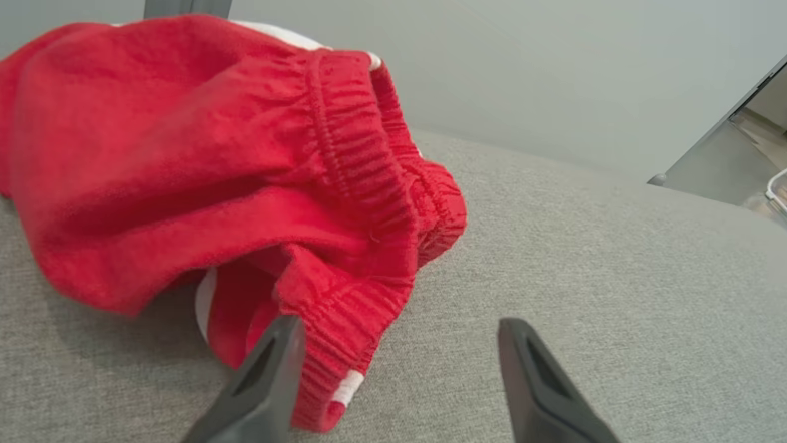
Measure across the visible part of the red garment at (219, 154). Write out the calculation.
True size ≈ 9.1 cm
Endpoints: (129, 314), (283, 42)
Apparent size = √((283 − 129)² + (314 − 42)²) = 313 px
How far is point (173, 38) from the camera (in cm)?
16.5
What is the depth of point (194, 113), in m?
0.131
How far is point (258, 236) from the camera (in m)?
0.123
